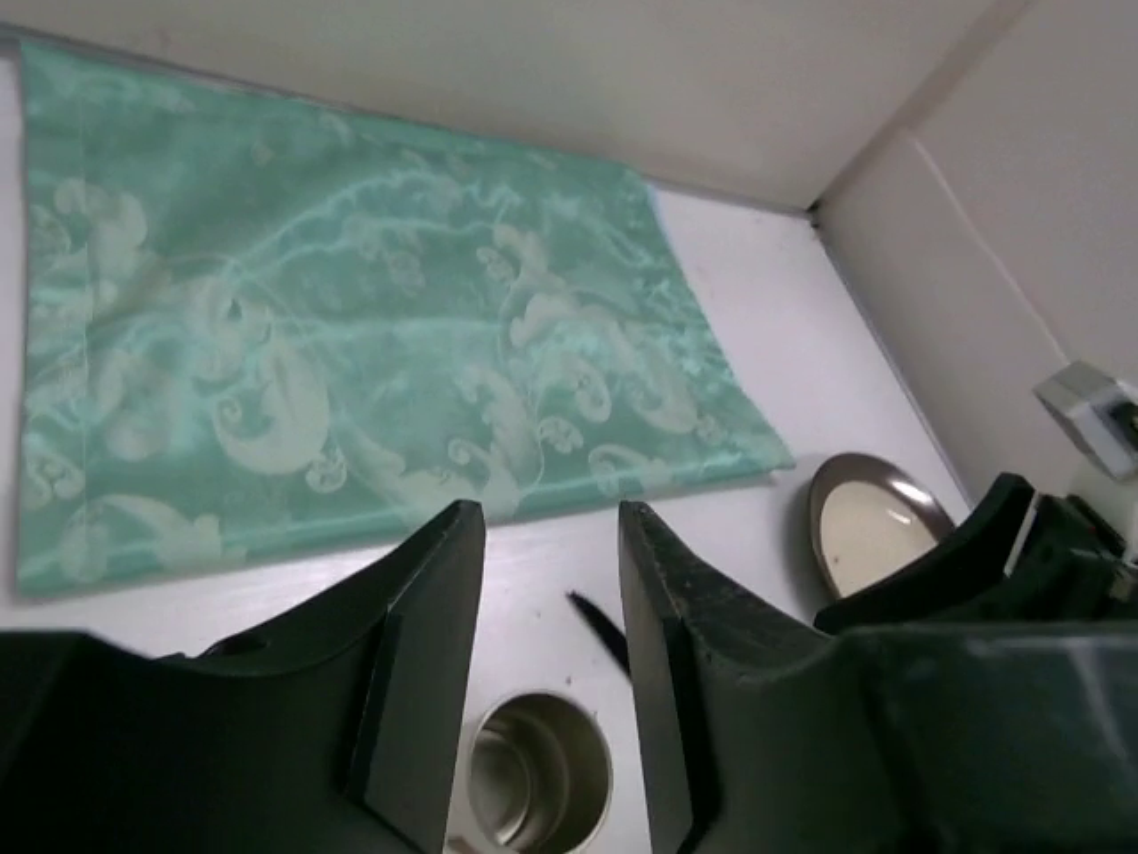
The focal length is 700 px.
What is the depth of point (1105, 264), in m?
0.722
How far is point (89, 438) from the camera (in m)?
0.377
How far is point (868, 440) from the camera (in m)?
0.753
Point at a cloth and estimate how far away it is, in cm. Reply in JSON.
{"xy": [317, 324], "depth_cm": 48.5}
